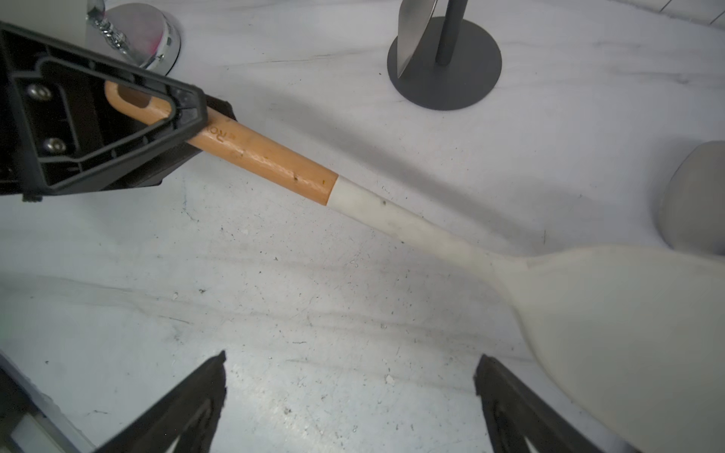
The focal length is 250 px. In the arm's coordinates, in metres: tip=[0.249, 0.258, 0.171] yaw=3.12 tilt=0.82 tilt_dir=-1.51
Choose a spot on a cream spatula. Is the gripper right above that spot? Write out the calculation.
Cream spatula: at (267, 157)
Where the gripper would land: (367, 345)
Error right in the image ≈ -0.044 m
Error up in the image ≈ 0.088 m
Image right, in the arm's axes = (cos(yaw), sin(yaw)) = (cos(3.12), sin(3.12)) = (-1.000, 0.022)
Image up, in the arm's axes = (-sin(yaw), cos(yaw)) = (-0.022, -1.000)
Move = error right × image right + error up × image up = -0.044 × (-1.000, 0.022) + 0.088 × (-0.022, -1.000) = (0.042, -0.089) m
New position = tip + move = (0.249, 0.258) + (0.042, -0.089) = (0.291, 0.169) m
Length of the move = √(0.042² + (-0.089)²) = 0.098 m
Lined up (within 0.02 m)? 0.098 ≥ 0.02, so no
